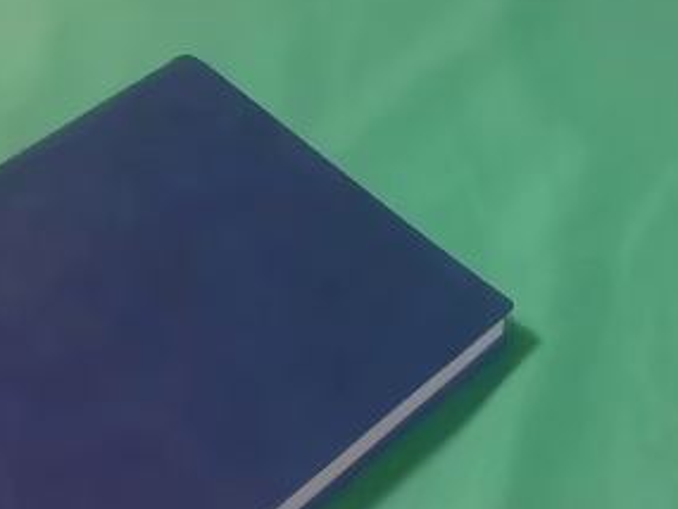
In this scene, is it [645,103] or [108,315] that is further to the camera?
[645,103]

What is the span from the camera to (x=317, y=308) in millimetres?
428

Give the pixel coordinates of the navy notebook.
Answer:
(44, 403)

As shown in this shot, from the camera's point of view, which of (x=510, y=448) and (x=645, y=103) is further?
(x=645, y=103)

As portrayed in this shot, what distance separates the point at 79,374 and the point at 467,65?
181mm

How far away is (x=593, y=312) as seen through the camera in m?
0.44

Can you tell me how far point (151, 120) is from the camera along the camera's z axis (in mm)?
480

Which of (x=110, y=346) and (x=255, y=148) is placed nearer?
(x=110, y=346)

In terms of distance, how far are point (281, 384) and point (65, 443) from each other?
60mm

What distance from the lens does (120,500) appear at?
1.281 ft

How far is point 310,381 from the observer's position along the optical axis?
1.349 feet

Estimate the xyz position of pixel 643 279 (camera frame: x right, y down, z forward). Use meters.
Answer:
(0.095, 0.008, 0.447)

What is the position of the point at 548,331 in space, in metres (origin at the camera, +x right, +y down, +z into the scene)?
(0.063, 0.024, 0.436)

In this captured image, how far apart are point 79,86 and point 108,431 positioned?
15.1 cm

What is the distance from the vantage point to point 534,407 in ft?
1.37

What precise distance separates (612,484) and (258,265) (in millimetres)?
123

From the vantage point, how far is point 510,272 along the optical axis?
451mm

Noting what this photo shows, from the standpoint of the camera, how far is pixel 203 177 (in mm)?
462
